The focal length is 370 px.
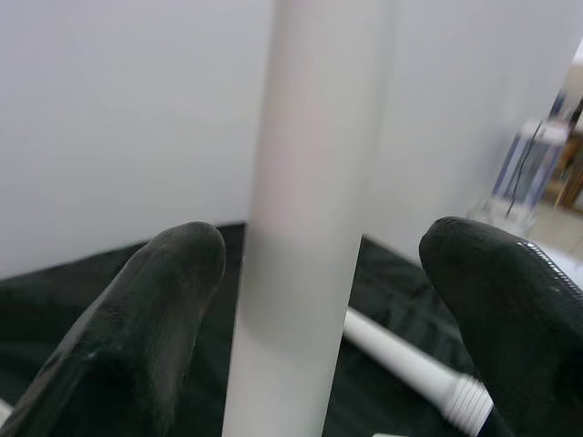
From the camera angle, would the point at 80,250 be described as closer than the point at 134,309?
No

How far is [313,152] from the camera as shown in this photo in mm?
95

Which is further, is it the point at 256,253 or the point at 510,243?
the point at 256,253

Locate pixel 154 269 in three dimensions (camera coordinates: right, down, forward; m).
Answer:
(-0.026, 0.009, 0.069)

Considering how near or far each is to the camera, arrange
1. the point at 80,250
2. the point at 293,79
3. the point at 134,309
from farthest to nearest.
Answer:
the point at 80,250 > the point at 293,79 > the point at 134,309

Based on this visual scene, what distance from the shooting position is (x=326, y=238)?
0.099 m

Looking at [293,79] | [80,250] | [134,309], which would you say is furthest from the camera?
[80,250]

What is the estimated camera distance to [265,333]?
104mm

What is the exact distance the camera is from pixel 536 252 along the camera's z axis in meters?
0.071

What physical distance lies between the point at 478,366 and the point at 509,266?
0.022 metres

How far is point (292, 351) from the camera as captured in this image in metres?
0.104

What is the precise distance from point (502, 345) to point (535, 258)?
0.058ft

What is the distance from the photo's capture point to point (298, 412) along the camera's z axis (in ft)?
0.363

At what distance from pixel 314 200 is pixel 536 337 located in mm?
55

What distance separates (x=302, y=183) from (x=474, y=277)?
45 millimetres

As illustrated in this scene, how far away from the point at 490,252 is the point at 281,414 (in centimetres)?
7.6

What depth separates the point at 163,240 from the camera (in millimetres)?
80

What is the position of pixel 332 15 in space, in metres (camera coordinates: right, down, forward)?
(0.009, -0.048, 0.086)

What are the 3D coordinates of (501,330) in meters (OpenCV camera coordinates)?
(0.038, 0.021, 0.068)

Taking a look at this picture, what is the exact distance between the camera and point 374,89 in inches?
3.72

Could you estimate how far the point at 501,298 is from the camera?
69 millimetres

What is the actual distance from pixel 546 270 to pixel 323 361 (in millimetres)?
67

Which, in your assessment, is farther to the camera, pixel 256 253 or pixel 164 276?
pixel 256 253
